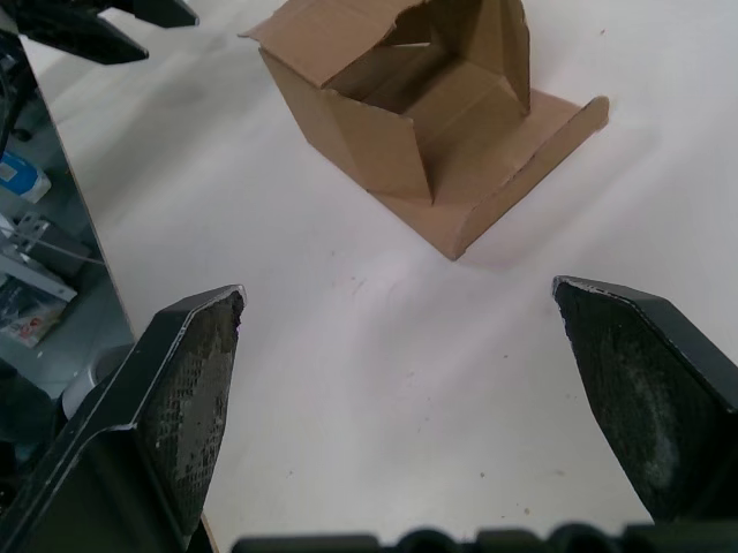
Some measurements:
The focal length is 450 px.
Q: Please compare the spot at pixel (293, 25) and the spot at pixel (217, 317) and say which is nearer to the camera.
A: The spot at pixel (217, 317) is closer to the camera.
Q: What's the z-distance of the spot at pixel (374, 295) from the camera in meters?
A: Estimated at 0.193 m.
Q: Could you work out the distance between the spot at pixel (374, 295) and the spot at pixel (494, 97) in meters?
A: Looks like 0.122 m.
Q: What's the depth of the spot at pixel (187, 107) in this frame in meters?
A: 0.315 m from the camera.
Q: Tell me if the spot at pixel (158, 134) is beyond 0.2 m from the camera. Yes or no?
A: Yes.
Q: Identify whichever of the spot at pixel (494, 97) and the spot at pixel (399, 502) lies farther from the camera.
A: I'd go with the spot at pixel (494, 97).
